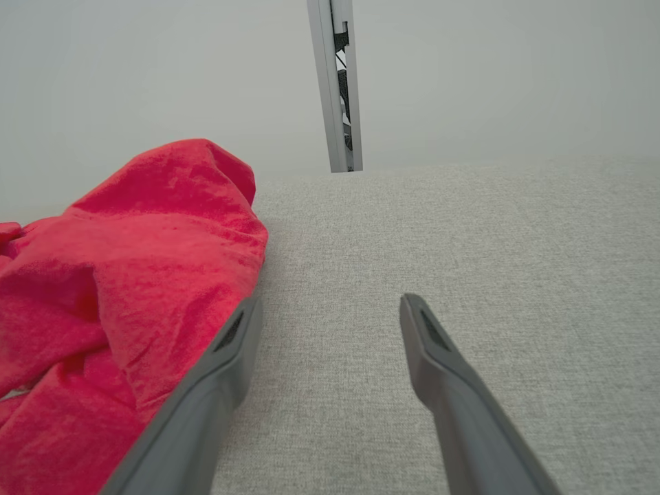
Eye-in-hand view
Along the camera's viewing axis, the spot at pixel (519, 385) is 0.157 m out.
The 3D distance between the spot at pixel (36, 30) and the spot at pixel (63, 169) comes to 0.274 m.
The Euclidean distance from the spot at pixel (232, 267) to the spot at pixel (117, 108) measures 0.712 m.
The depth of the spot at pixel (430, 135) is 0.673 m.
